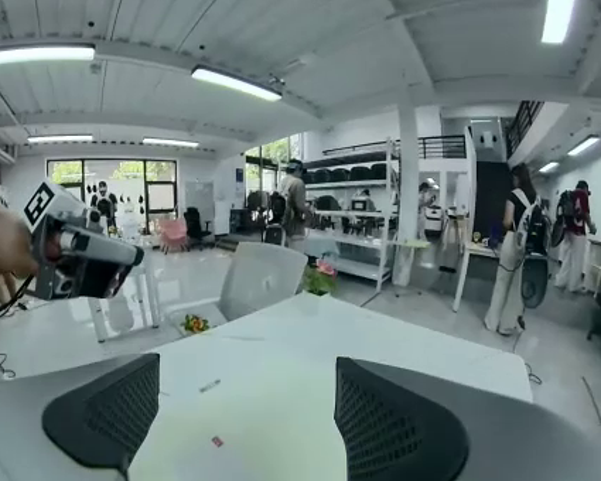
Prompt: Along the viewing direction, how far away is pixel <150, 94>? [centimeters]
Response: 240.5cm

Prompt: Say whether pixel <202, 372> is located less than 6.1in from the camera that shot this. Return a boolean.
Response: false

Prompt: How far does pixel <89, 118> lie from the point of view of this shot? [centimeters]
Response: 225.2cm

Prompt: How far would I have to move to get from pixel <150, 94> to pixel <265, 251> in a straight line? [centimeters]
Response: 343.8cm

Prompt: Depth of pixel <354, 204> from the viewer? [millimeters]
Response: 3240mm

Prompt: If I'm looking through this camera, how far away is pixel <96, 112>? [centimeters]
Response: 232.0cm

